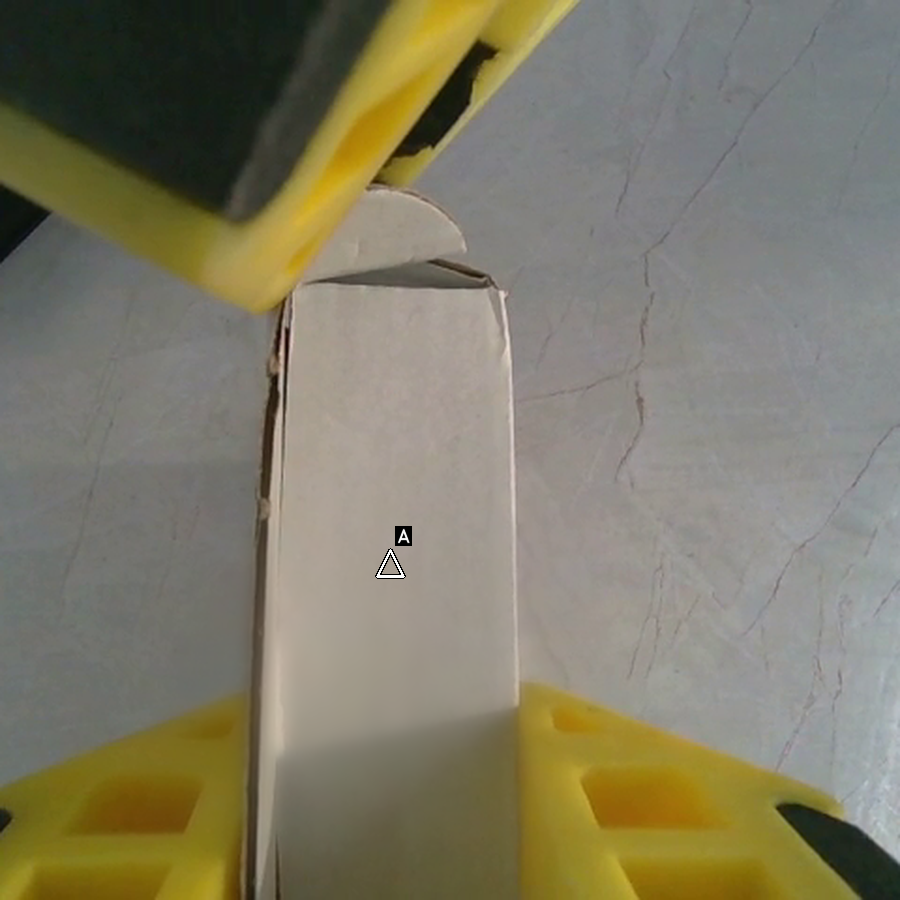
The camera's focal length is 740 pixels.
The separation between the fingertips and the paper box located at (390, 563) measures 1.0 inches.
